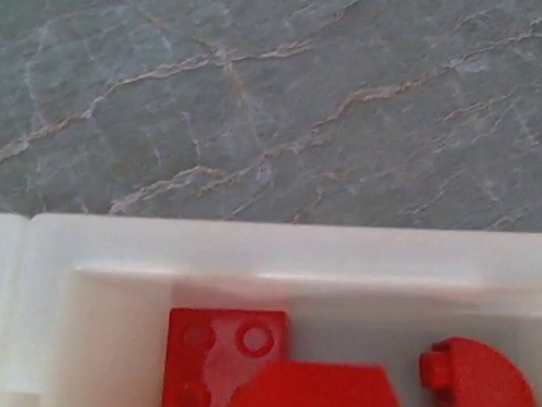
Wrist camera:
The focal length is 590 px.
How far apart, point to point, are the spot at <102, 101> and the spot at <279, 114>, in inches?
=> 2.4 in.
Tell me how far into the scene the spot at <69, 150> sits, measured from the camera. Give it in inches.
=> 8.0 in.
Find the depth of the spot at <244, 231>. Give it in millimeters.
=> 105 mm.
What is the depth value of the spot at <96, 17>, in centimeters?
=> 21.7 cm.
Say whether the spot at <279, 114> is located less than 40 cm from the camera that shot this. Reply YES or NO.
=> YES.
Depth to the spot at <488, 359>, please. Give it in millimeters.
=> 136 mm.
